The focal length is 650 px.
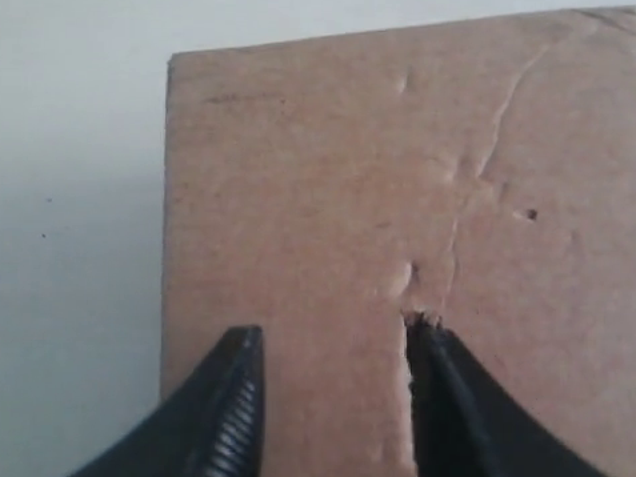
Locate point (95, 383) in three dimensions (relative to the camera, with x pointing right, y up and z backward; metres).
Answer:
(-0.091, -0.059, -0.277)

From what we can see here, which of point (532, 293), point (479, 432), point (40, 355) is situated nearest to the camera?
point (479, 432)

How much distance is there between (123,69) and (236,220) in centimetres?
17.6

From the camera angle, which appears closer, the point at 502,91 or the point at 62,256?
the point at 502,91

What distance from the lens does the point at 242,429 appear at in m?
0.107

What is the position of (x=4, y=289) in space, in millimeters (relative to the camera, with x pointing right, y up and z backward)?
(-135, -22, -293)

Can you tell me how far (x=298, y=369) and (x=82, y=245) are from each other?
167mm

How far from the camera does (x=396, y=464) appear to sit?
0.504ft

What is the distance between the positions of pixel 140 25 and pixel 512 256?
0.767 feet

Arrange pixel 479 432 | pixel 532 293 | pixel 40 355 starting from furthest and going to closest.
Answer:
1. pixel 40 355
2. pixel 532 293
3. pixel 479 432

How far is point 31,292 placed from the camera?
29.1 cm

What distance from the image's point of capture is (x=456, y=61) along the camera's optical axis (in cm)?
17.5

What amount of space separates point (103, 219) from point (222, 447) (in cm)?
22.3

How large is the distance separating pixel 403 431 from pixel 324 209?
2.25 inches

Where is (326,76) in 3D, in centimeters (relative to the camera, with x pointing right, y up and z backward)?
(0.2, 4.5, -17.9)

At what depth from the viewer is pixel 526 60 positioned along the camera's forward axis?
0.567ft

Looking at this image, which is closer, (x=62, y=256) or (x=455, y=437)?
(x=455, y=437)

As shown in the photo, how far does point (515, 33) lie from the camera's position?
0.175 m

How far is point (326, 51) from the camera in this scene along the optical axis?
0.181 meters

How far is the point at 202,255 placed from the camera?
171 mm

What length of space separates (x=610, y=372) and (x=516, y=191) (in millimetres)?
48

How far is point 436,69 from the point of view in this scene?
0.576ft

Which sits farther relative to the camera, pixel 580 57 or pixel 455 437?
pixel 580 57
